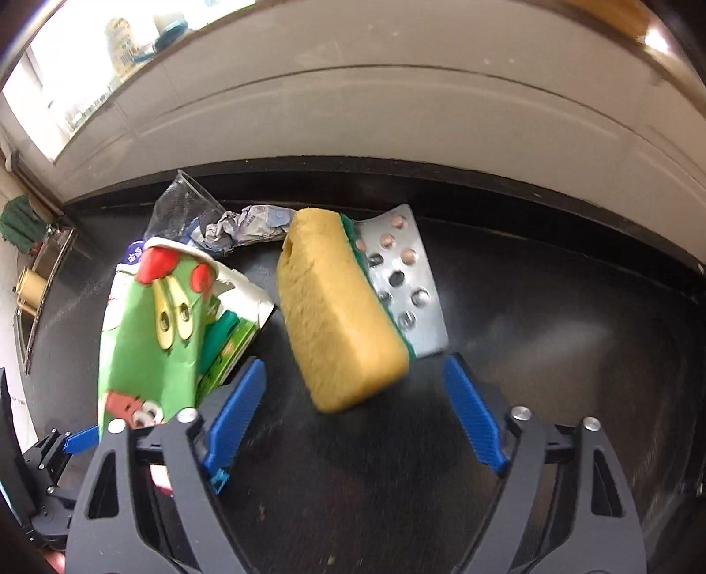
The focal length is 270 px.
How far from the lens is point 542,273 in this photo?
0.16 metres

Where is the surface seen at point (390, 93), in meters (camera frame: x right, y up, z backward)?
(0.021, 0.114, -0.127)

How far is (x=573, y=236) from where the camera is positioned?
0.500 ft

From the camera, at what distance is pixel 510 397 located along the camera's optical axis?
0.438 ft

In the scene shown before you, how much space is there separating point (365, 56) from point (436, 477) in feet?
0.78

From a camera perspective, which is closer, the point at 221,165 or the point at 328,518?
the point at 328,518

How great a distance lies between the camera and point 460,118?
0.13m

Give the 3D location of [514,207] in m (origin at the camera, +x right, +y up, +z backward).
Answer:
(0.111, 0.057, -0.158)

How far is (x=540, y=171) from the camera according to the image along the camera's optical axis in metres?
0.14

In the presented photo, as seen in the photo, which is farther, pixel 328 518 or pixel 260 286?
pixel 260 286

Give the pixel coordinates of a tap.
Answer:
(35,287)

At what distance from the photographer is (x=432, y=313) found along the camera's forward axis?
16.4 cm

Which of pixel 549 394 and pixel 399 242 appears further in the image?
pixel 399 242

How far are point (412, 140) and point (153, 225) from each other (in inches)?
8.80

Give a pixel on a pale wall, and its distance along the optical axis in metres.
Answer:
[397, 111], 0.137 metres

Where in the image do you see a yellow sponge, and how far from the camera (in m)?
(340,309), 0.111 m

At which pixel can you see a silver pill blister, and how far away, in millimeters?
(406, 278), 176 millimeters

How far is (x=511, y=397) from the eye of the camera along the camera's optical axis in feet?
0.44

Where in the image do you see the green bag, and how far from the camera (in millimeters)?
[159,318], 110 millimeters

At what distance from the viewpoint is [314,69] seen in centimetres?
12.0

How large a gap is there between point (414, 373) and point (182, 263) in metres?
0.14

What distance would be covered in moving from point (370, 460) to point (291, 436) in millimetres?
50
